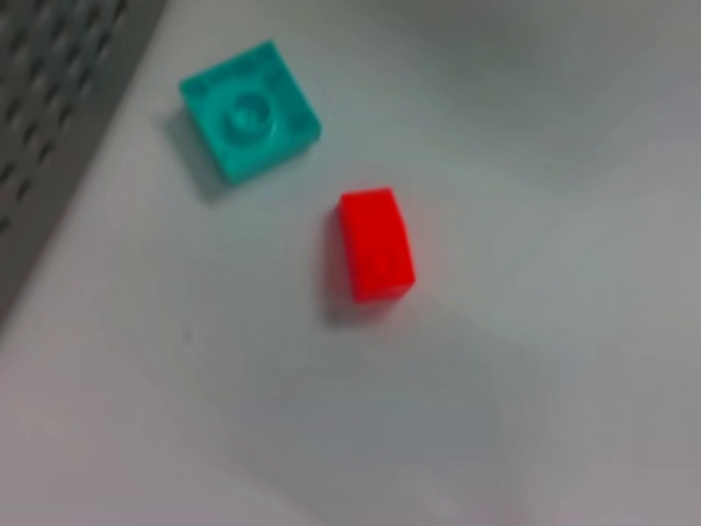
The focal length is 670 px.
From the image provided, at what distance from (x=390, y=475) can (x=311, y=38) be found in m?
0.137

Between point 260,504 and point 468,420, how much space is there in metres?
0.063

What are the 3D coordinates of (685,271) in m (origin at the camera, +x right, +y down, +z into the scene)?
(0.106, 0.001, 0.210)

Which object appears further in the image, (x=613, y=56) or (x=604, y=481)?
(x=613, y=56)

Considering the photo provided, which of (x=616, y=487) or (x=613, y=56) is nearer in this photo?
(x=616, y=487)

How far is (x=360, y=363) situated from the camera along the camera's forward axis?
7.67 inches

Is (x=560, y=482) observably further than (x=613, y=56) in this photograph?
No

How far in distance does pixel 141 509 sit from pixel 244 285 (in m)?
0.066

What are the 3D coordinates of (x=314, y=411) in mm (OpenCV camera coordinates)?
(-8, 41, 191)

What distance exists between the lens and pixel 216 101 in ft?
0.656

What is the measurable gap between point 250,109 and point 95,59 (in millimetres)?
49

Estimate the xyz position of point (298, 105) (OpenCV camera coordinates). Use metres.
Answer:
(-0.013, -0.049, 0.201)

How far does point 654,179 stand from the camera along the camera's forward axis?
216 mm

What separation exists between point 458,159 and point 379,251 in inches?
1.85

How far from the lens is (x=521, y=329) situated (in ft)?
0.660

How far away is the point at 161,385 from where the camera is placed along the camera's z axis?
188 mm

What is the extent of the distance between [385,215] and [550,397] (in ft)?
0.238

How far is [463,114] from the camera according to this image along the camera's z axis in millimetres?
215

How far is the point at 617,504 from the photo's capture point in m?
0.192

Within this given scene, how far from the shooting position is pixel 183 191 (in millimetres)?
201

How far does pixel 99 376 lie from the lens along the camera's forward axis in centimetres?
18.7
